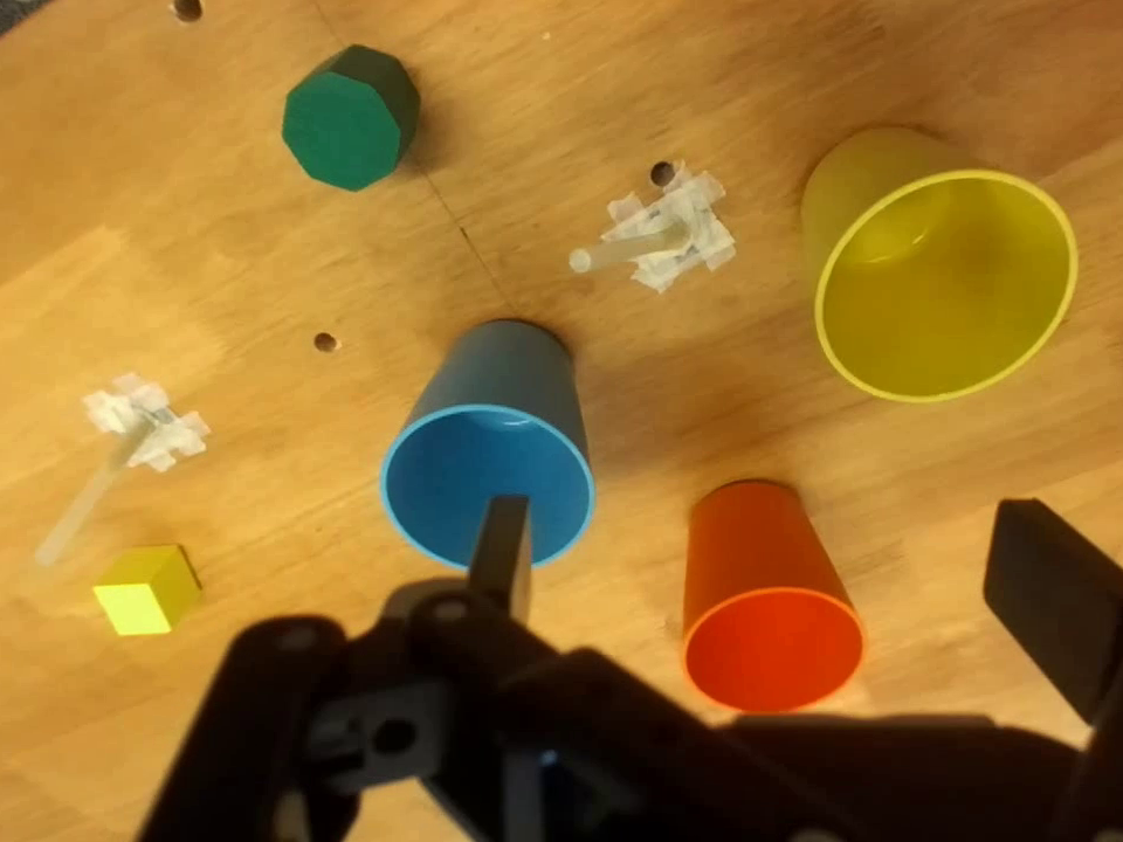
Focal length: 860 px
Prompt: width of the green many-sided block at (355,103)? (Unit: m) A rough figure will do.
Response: 0.05 metres

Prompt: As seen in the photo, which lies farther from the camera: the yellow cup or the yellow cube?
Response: the yellow cube

